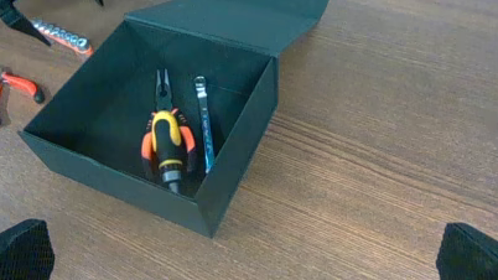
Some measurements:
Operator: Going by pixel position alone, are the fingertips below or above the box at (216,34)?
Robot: Below.
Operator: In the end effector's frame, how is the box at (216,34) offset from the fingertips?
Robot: Left: 3.5 cm, down: 5.6 cm and forward: 37.4 cm.
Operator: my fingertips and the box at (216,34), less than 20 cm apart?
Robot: No.
